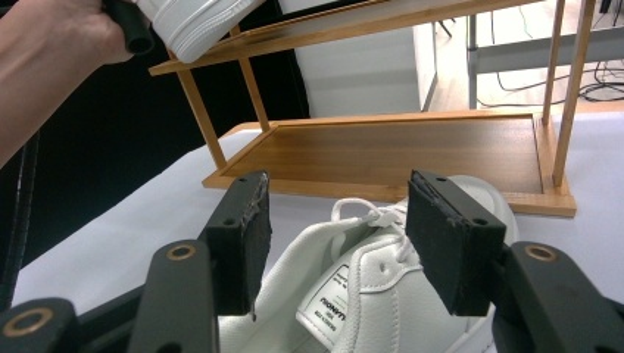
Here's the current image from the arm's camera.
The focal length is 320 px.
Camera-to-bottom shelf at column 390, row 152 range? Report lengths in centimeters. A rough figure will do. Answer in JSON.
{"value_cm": 45}
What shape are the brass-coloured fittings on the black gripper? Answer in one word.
Round
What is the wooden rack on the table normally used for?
It is normally used for holding or storing things on its shelves.
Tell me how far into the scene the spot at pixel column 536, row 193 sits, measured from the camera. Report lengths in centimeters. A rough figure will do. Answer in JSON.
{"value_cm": 31}
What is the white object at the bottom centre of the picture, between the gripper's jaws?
It is a white shoe with laces.
